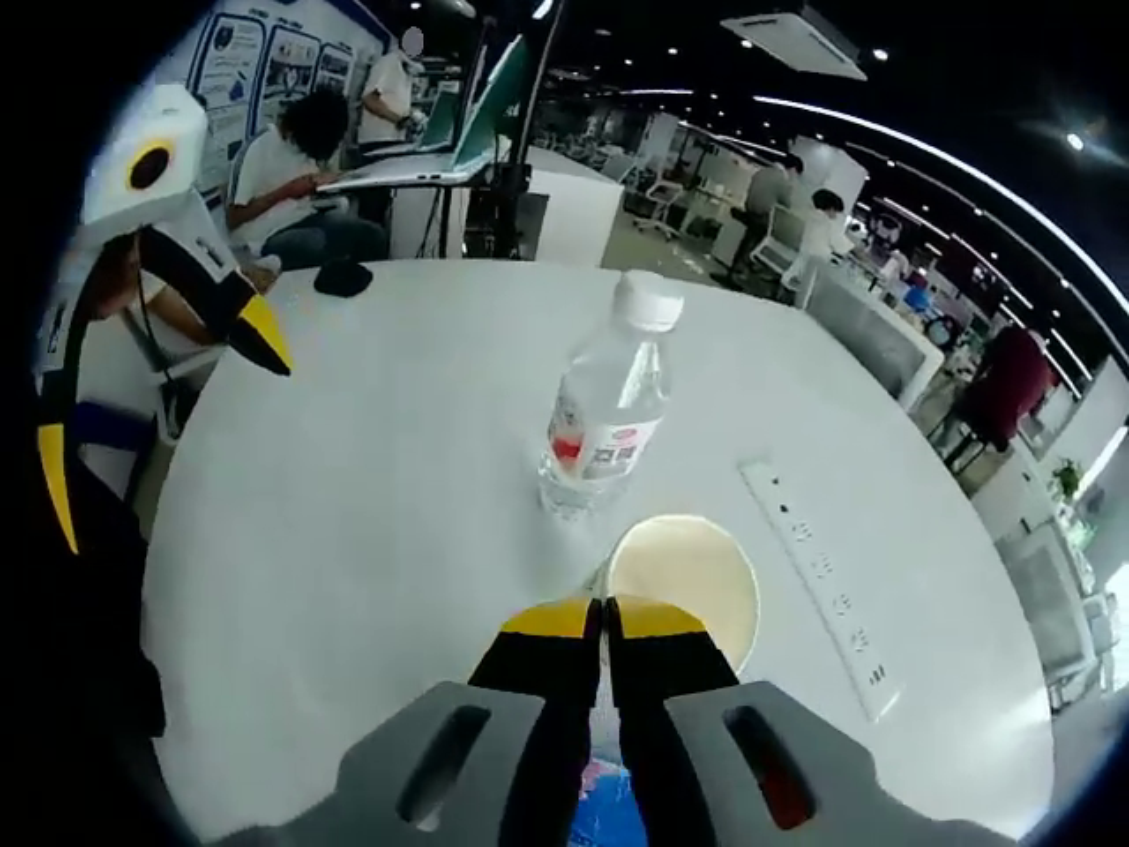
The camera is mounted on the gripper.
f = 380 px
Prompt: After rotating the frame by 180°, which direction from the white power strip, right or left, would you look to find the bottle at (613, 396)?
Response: right

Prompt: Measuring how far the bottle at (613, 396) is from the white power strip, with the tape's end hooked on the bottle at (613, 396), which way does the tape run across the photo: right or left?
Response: right

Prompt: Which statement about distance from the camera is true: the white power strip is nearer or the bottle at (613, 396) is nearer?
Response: the bottle is nearer

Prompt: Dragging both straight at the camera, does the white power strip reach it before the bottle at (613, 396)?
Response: no

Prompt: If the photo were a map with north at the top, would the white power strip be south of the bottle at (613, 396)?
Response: yes

